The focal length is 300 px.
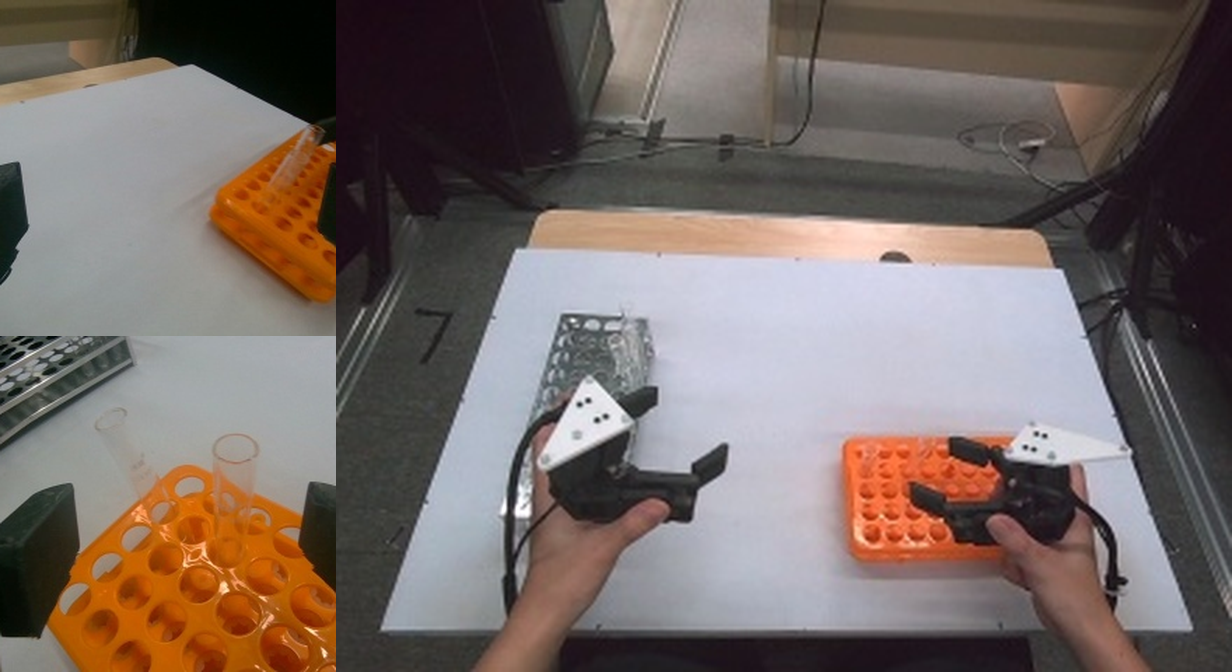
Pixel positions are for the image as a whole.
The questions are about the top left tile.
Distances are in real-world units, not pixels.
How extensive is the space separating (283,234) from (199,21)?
1353mm

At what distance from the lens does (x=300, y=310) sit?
0.270 meters

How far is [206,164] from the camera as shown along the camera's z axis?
406 millimetres

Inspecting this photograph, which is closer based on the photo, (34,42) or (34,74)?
(34,42)

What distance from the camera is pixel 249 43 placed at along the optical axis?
1262 mm

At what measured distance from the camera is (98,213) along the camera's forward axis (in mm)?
302

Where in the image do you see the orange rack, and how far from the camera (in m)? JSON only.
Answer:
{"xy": [279, 225], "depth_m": 0.284}

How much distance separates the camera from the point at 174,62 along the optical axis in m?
1.546

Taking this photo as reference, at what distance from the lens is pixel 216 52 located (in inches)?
54.65

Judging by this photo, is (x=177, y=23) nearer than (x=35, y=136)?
No

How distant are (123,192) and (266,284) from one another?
16.6 centimetres

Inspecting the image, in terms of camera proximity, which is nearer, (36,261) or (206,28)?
(36,261)

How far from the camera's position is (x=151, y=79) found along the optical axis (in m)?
0.582

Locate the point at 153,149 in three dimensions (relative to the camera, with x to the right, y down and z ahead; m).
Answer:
(-0.021, -0.025, 0.407)

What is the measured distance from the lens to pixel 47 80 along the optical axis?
1.771ft

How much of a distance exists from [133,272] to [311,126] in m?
0.208

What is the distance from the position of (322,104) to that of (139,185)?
3.288 feet

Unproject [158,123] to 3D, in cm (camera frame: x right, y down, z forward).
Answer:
(-1.5, -6.7, 46.1)
